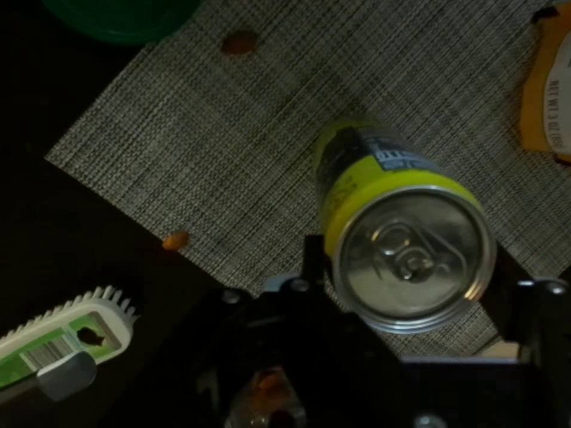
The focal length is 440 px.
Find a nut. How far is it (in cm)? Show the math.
Position in the image: (175, 241)
Opposite edges: (164, 249), (189, 233)
Size in pixels = √((189 - 164)² + (249 - 233)²) = 30 px
Real size ≈ 1.9 cm
Distance = focal length × real size / size in pixels = 440 × 1.9 / 30 = 27.9 cm
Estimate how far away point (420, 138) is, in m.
0.289
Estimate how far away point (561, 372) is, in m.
0.082
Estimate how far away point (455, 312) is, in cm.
15.6
